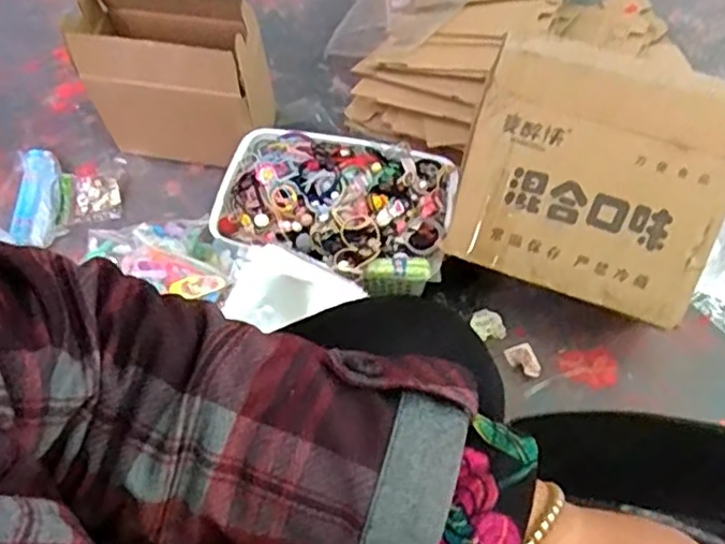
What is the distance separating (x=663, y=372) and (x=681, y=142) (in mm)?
284

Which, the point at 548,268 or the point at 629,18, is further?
the point at 629,18

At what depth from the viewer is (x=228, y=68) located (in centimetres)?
81.2

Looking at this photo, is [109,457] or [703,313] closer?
[109,457]

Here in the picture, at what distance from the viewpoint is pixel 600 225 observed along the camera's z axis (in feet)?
2.440

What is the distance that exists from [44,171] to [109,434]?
0.855 metres

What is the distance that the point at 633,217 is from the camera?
2.414 ft

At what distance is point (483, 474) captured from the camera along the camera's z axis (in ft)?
0.872

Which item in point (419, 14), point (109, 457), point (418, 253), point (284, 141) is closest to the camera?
point (109, 457)

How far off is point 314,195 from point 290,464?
0.588 meters

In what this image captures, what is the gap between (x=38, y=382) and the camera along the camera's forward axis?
24.6 centimetres

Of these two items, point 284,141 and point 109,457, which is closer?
point 109,457

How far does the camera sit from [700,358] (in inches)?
32.98

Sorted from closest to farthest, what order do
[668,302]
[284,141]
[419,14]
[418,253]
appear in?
[668,302], [418,253], [284,141], [419,14]

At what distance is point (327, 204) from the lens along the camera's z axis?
0.828 m

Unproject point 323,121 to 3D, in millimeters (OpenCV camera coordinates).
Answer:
(-60, -228, 1028)

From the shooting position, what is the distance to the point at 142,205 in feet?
3.324

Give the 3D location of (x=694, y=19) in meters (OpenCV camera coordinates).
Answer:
(0.559, -0.424, 1.153)

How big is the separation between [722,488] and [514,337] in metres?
0.279

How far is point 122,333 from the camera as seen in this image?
281 millimetres

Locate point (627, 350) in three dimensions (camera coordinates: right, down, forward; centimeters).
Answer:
(33.2, 9.8, 85.1)

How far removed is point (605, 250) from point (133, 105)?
0.635m

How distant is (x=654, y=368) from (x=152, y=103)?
2.395 feet
